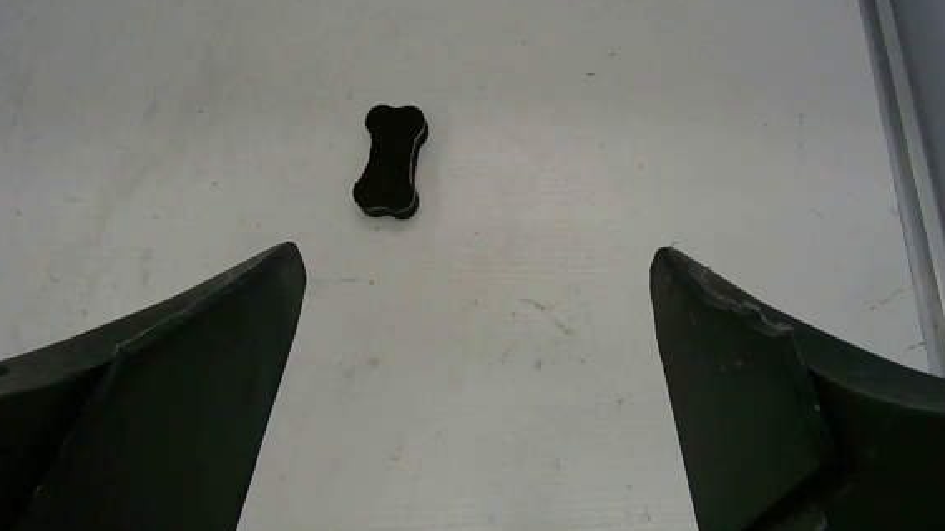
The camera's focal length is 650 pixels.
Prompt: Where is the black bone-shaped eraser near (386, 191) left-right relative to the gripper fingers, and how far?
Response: 67 millimetres left, approximately.

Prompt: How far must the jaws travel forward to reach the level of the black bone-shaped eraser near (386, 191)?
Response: Close to 174 millimetres.

